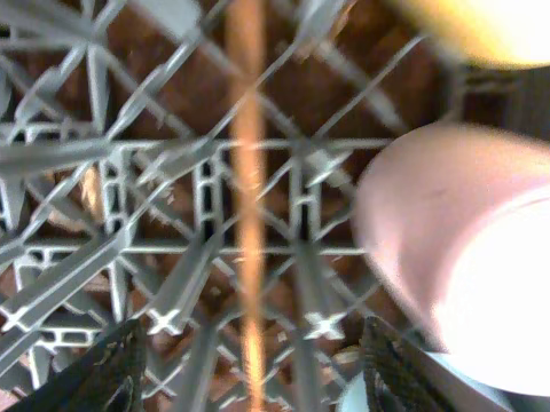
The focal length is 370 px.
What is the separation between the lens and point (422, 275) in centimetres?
10.1

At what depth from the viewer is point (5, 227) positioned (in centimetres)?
19.7

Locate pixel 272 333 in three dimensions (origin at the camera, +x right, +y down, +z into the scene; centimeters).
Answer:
(-0.2, 7.4, 21.6)

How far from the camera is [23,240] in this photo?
0.20 meters

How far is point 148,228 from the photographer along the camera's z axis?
0.660 feet

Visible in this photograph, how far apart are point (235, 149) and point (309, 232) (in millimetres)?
57

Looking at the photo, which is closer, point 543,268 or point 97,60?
point 543,268

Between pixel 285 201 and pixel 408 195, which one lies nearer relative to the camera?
pixel 408 195

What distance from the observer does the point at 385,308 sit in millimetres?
213

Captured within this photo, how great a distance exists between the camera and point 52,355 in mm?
216

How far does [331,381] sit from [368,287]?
6.0 cm

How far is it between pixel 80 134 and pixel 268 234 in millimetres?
109

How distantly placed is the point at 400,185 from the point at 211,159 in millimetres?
93

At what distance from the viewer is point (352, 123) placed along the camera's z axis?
0.19 meters

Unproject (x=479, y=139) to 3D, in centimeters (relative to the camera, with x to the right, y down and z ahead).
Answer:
(6.8, -2.2, 12.7)

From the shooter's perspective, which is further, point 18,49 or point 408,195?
point 18,49

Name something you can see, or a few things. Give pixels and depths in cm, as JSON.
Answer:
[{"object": "blurred chopstick", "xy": [250, 207], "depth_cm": 19.2}]

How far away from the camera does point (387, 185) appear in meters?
0.14
